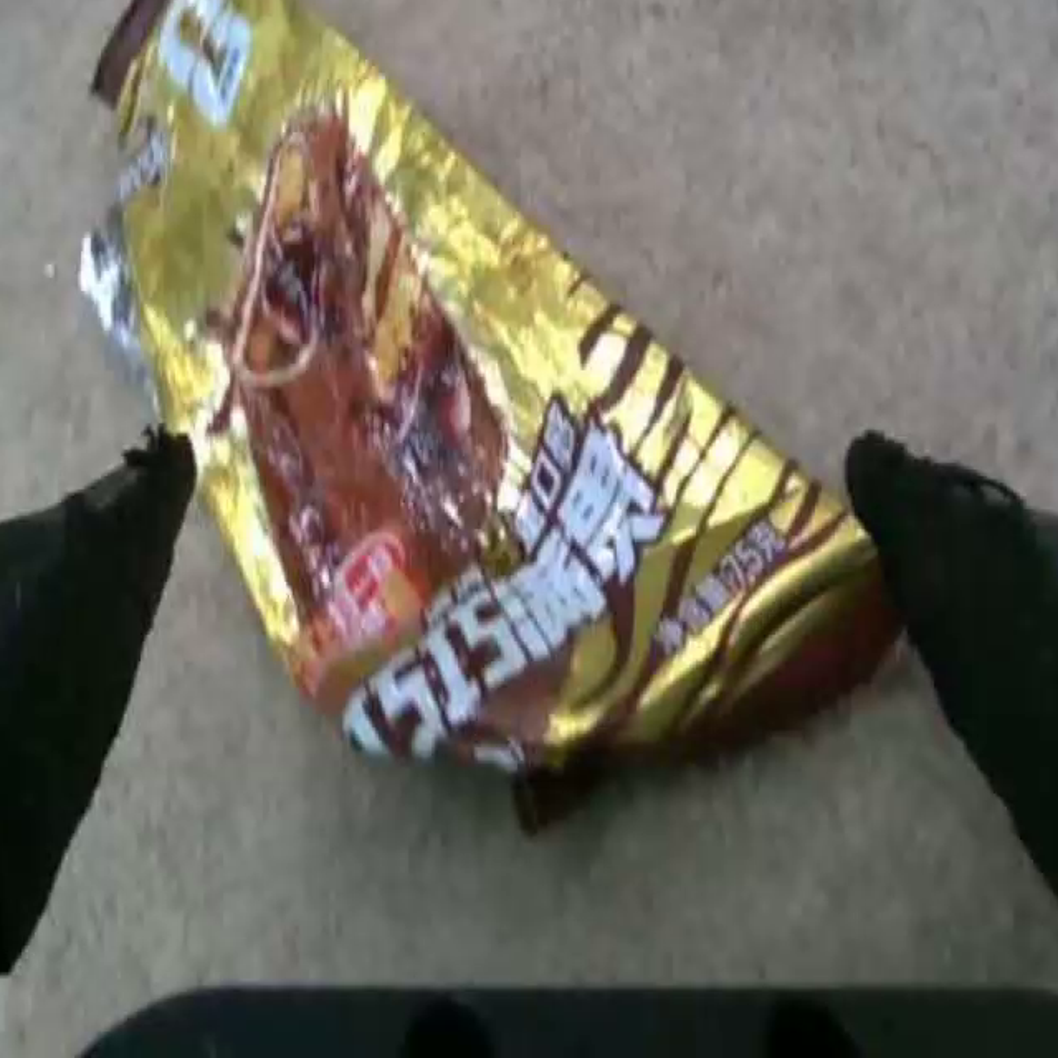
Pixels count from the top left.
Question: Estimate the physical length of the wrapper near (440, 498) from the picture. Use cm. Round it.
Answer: ~17 cm

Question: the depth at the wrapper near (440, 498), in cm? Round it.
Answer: ~13 cm

